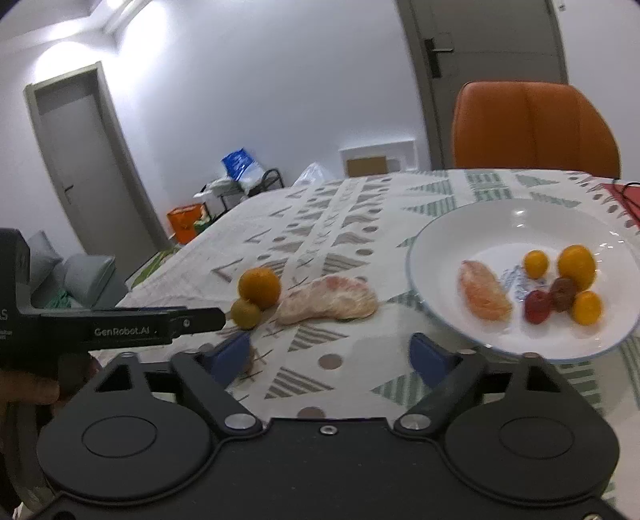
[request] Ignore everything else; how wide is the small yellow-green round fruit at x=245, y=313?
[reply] approx. 29 millimetres
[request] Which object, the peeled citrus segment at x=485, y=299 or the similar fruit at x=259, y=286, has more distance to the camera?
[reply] the similar fruit
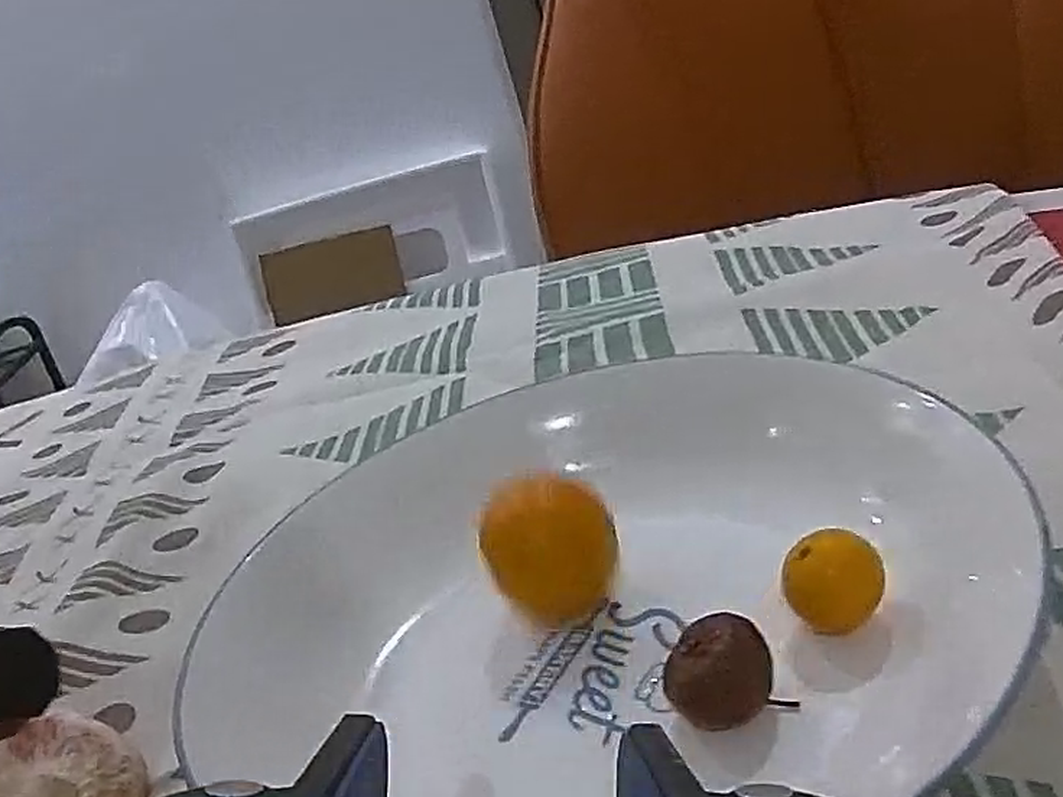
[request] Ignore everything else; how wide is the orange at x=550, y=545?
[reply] approx. 34 millimetres
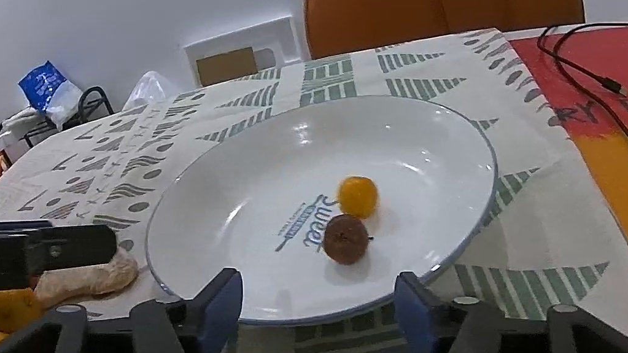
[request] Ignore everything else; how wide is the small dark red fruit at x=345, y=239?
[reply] approx. 24 millimetres
